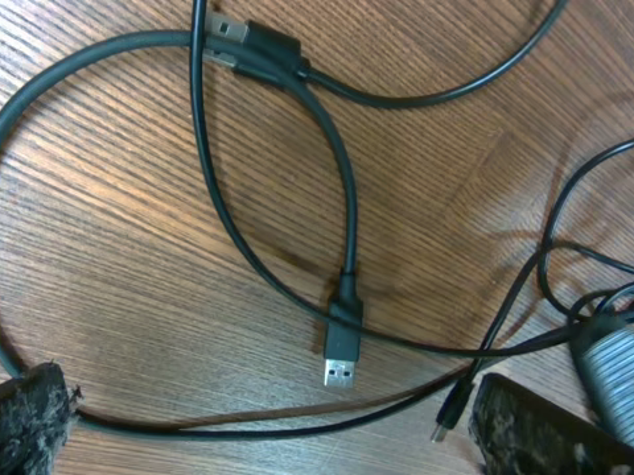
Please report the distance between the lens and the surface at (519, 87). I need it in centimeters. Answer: 17.0 cm
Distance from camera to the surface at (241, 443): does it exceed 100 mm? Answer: yes
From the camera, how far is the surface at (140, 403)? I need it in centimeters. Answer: 16.2 cm
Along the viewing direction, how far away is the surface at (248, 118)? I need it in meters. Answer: 0.136 m
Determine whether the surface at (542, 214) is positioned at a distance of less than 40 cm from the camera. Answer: yes
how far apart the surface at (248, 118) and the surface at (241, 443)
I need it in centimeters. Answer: 14.2 cm
